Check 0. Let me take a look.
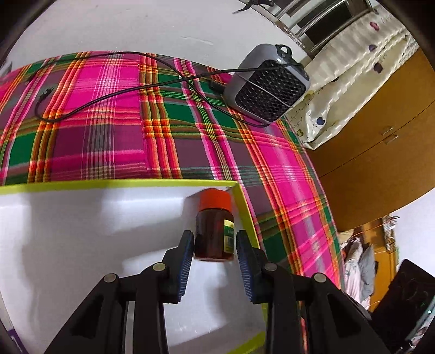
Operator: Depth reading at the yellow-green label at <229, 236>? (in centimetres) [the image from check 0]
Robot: About 11.5 cm from the camera.
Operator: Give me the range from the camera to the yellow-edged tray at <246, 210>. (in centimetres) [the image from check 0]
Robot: It's 14.2 cm away.
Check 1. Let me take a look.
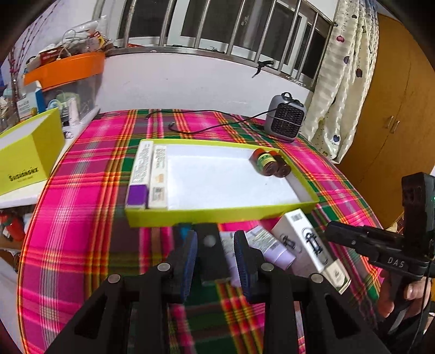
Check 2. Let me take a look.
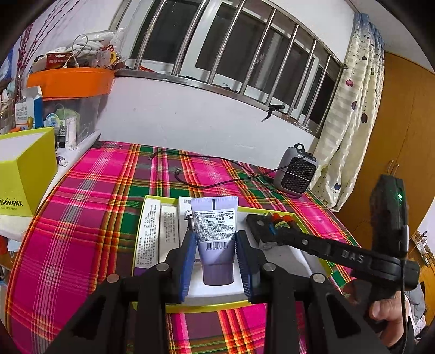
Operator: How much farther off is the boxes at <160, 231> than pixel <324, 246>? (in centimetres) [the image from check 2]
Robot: That's about 6.2 cm.
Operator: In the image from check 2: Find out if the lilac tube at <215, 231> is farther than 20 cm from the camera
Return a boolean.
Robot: false
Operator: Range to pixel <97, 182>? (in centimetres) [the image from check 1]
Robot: About 21.3 cm.
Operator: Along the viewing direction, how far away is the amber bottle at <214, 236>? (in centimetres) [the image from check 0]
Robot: The amber bottle at <214, 236> sits about 11.2 cm away.
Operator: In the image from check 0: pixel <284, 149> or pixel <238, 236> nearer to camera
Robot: Pixel <238, 236>, by the look of it.
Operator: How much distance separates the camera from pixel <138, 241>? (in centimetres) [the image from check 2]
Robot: It's roughly 15.4 cm from the lens.
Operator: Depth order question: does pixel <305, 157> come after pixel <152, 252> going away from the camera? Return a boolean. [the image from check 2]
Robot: true
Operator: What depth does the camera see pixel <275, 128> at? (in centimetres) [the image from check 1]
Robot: The depth is 45.0 cm.
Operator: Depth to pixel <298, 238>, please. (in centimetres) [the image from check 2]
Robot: Estimated at 15.6 cm.
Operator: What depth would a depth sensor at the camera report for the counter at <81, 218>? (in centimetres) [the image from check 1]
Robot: The counter at <81, 218> sits about 16.5 cm away.
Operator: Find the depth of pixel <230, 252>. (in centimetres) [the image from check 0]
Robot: Depth: 11.0 cm.
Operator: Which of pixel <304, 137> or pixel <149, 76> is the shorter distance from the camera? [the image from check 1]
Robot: Pixel <149, 76> is nearer the lens.
